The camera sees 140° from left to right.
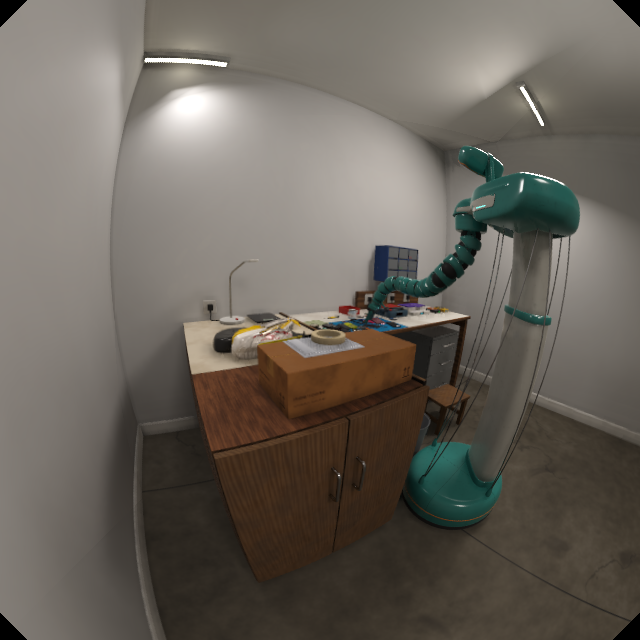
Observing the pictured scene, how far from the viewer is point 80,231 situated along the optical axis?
0.680m

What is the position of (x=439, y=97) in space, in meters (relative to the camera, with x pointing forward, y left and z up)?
(1.399, -0.959, 1.786)

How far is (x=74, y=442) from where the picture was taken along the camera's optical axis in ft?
1.579

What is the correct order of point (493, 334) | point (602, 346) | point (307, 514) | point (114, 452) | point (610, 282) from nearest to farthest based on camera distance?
1. point (307, 514)
2. point (114, 452)
3. point (610, 282)
4. point (602, 346)
5. point (493, 334)

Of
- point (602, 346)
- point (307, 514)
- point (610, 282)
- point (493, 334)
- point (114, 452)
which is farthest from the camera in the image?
point (493, 334)

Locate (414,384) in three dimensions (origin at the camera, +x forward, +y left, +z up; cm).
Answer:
(79.2, -30.6, -20.9)

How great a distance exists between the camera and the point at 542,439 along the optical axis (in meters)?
1.343

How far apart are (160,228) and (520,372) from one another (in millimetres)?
1927

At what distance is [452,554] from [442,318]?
1626mm

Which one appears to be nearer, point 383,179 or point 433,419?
point 433,419

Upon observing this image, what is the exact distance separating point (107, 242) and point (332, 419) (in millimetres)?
1473

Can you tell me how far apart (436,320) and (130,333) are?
2.091 metres

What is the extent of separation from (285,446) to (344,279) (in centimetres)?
164.3

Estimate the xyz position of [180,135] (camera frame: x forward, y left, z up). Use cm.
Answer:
(117.3, 86.5, 114.4)

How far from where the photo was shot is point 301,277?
183.8 cm

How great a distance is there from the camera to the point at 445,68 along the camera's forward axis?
102.7cm

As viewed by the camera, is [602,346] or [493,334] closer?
[602,346]

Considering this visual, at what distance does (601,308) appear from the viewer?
1.263 m

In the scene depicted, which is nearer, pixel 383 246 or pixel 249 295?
pixel 249 295

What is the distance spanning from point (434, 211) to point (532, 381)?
2.288 metres

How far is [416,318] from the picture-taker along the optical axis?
6.116ft

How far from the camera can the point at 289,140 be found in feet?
5.060

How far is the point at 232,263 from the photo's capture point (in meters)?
1.563
